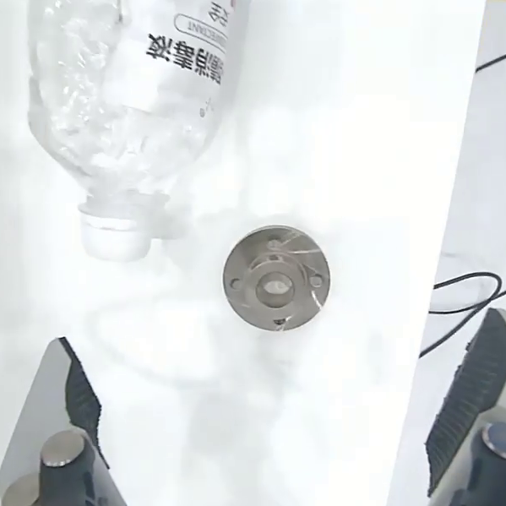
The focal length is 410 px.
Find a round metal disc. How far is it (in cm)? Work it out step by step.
Position in the image: (277, 277)
Endpoints: (223, 278), (329, 278)
Size in pixels = 329 - 223 = 106 px
True size: about 5.6 cm
Distance = focal length * true size / size in pixels = 410 * 5.6 / 106 = 21.7 cm
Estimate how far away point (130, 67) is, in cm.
14.2
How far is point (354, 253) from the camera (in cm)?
21.6
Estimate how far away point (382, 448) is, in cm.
25.7
